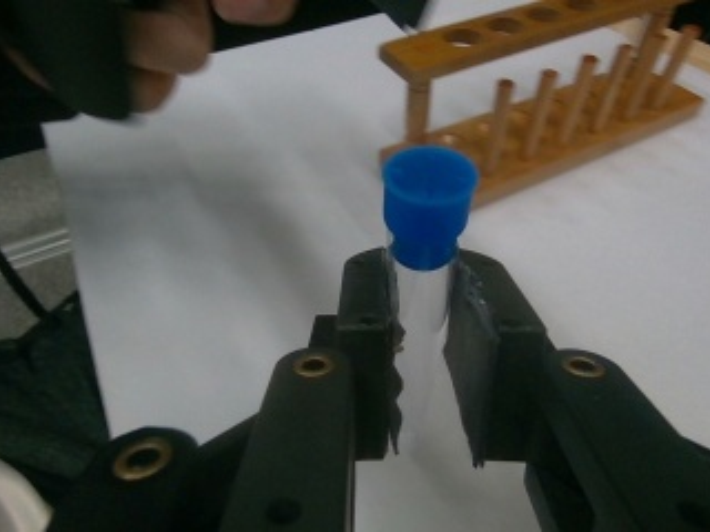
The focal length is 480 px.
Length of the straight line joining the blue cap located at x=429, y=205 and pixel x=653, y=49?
Roughly 31.6 cm in a straight line.

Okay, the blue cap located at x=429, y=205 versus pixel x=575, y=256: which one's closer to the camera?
The blue cap located at x=429, y=205 sits closer.

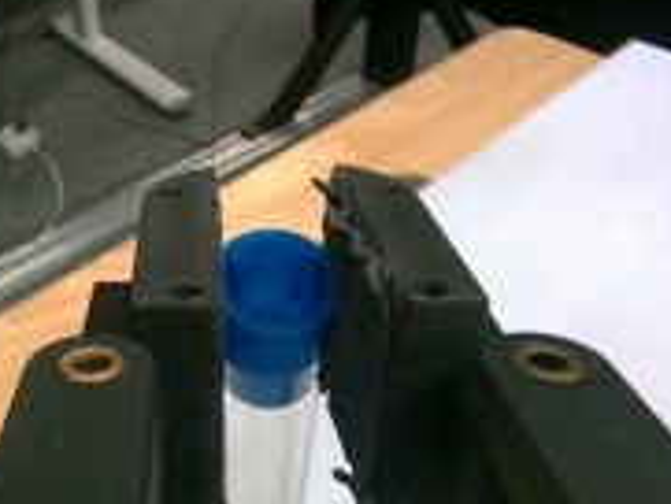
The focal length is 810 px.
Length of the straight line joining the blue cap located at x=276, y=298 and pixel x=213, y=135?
Roughly 151.7 cm in a straight line.

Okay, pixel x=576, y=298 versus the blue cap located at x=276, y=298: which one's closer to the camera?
The blue cap located at x=276, y=298 sits closer.

